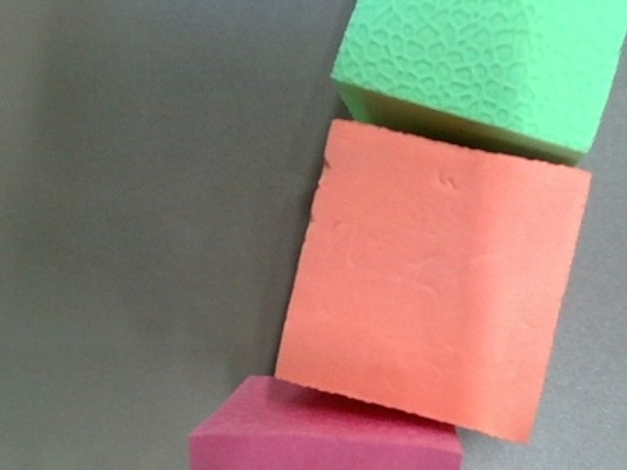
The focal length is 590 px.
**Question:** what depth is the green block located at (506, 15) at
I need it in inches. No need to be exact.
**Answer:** Around 5 in

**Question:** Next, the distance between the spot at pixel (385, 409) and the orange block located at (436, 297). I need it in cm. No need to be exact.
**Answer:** Around 3 cm

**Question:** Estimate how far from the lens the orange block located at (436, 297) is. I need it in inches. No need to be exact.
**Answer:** Around 5 in

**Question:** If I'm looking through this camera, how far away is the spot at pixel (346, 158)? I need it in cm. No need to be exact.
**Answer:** Around 13 cm

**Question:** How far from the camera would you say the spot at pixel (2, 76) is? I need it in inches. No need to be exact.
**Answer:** Around 9 in

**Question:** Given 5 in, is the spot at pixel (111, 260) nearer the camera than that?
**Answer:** No

